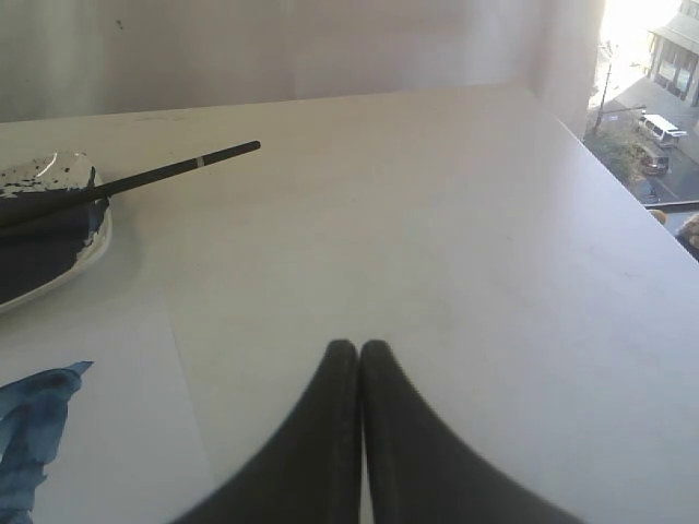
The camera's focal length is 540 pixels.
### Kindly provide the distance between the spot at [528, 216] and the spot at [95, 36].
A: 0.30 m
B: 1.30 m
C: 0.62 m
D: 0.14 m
C

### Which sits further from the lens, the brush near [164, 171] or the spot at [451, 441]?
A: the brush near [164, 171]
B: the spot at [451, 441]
A

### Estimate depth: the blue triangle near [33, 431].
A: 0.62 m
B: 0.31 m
B

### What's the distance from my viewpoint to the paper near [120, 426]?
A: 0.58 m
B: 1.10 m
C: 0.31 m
C

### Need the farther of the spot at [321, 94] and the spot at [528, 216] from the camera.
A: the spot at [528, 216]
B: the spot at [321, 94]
B

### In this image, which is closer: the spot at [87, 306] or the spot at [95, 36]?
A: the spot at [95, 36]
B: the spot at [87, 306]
B

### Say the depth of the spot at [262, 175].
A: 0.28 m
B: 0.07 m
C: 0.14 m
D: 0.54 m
D

